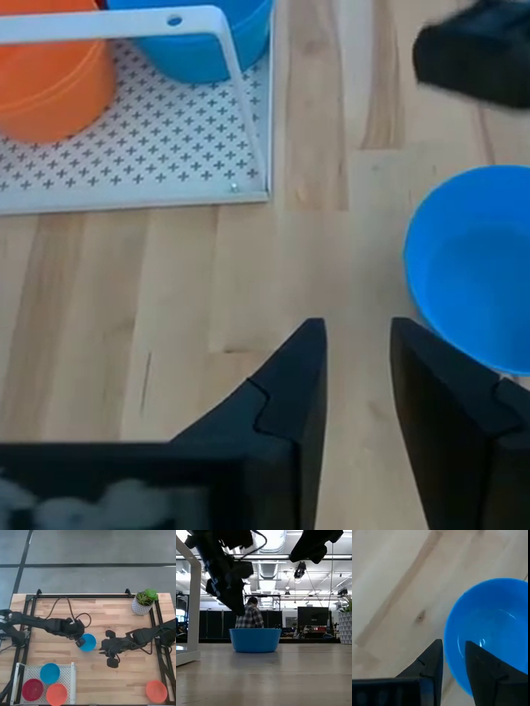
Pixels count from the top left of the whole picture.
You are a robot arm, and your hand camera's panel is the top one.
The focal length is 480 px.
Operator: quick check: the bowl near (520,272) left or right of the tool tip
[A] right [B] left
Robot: A
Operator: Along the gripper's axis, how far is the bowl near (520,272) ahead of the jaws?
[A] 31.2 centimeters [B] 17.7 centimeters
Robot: B
